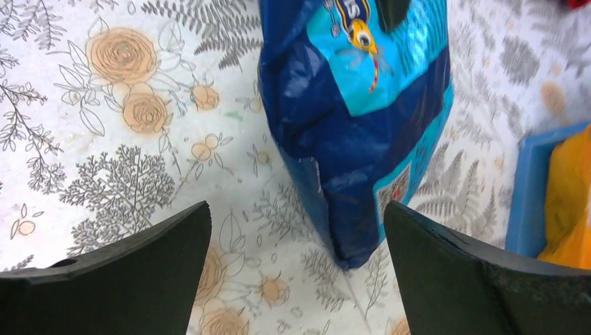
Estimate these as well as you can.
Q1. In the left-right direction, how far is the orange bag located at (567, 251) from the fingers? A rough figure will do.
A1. right: 21cm

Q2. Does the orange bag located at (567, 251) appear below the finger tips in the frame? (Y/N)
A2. Y

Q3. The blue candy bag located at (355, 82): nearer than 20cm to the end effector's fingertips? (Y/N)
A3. Y

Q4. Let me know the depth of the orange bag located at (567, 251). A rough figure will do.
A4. 23cm

